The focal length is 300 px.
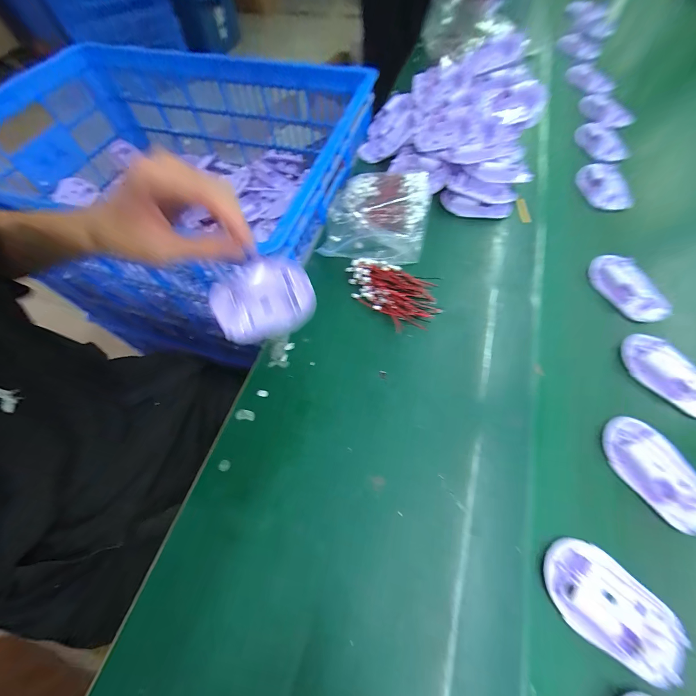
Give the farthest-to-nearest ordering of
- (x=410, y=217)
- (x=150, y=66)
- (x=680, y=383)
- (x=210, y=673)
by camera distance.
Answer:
(x=150, y=66)
(x=410, y=217)
(x=680, y=383)
(x=210, y=673)

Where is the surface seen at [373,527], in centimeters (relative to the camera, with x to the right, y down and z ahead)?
(2.3, 16.1, 27.1)

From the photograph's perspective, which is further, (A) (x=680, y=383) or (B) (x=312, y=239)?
(B) (x=312, y=239)

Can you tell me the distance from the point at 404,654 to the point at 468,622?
5.4 cm

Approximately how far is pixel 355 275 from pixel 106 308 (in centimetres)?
61.3

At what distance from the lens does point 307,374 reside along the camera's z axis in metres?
0.343

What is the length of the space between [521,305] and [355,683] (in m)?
0.388

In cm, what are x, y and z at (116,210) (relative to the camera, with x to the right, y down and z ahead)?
(-16.4, -9.7, 21.4)

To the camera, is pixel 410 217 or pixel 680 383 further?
pixel 410 217

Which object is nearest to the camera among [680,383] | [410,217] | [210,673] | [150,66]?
[210,673]

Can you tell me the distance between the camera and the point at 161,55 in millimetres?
581

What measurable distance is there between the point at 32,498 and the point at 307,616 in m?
0.269

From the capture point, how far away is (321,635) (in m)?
0.235

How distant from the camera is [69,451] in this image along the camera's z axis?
0.978ft

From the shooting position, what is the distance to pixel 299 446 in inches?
12.14

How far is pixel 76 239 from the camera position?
246 mm

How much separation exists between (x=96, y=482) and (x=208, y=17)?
2.805 m

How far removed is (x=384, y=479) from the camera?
11.31 inches

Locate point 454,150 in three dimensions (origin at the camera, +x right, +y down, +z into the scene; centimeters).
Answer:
(15.5, -28.8, 44.0)

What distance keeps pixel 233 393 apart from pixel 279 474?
20.5 cm

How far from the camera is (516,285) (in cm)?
37.9

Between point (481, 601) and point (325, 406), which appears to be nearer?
point (481, 601)

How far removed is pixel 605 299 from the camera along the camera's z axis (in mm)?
372
